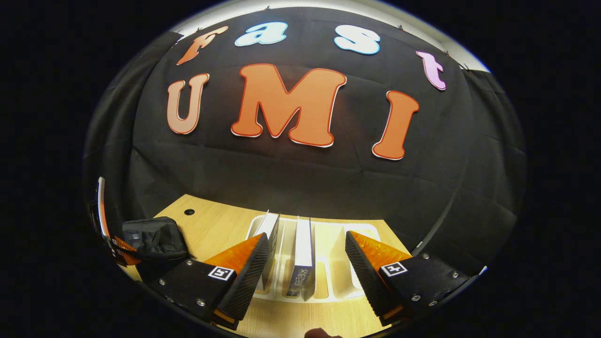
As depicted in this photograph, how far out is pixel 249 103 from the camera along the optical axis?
1.431ft

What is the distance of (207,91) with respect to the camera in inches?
16.22

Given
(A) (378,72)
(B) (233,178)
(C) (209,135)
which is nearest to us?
(A) (378,72)

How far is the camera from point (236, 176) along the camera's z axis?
23.13 inches

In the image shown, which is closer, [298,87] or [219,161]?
[298,87]

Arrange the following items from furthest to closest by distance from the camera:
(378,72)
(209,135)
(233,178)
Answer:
(233,178), (209,135), (378,72)

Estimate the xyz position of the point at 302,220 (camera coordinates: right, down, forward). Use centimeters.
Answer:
(0.0, 12.1, 32.2)

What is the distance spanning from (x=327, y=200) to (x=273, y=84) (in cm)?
54.6

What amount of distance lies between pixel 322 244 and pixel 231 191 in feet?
1.536

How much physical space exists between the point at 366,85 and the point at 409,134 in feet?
0.887

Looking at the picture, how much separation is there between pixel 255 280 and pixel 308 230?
0.215 metres

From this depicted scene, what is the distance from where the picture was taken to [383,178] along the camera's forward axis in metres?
0.558

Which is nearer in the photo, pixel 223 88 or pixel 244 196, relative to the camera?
pixel 223 88

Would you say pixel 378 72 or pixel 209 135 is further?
pixel 209 135

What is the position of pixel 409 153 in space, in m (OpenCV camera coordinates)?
(0.443, -0.091, 0.501)

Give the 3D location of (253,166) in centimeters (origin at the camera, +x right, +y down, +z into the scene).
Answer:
(-18.7, -3.0, 55.9)

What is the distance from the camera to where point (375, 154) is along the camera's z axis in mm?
507

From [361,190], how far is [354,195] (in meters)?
0.039

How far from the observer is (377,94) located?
40.1 cm

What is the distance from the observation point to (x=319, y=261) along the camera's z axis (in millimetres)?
414

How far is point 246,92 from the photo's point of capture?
417 mm

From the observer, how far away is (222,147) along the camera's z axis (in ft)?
1.724

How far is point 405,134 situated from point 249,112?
0.580 m
